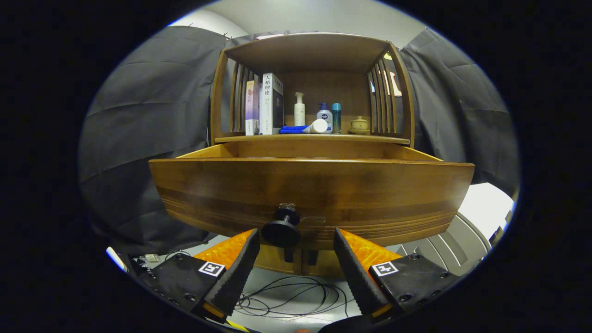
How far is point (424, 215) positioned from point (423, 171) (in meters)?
0.078

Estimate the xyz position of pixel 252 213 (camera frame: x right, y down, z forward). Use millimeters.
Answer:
(-56, 56, 168)

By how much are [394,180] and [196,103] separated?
1.123 metres

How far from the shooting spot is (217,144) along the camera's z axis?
15.70 inches

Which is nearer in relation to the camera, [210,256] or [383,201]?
[210,256]

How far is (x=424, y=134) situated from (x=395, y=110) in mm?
710

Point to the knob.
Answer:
(281, 230)

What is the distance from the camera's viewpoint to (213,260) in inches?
2.94

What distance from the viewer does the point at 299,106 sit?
1.806ft

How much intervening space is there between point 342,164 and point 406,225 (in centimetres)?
13.5

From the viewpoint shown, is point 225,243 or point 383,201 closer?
point 225,243

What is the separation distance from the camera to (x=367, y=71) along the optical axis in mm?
507

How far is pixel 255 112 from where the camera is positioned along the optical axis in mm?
488

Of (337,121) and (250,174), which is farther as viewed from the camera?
(337,121)

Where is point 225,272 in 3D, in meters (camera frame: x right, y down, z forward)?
(-0.044, 0.068, 0.062)

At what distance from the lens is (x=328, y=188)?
0.470 feet

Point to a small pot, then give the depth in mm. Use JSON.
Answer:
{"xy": [360, 125], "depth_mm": 530}

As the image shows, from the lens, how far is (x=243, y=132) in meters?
0.537

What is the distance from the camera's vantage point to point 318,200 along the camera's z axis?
14.9cm
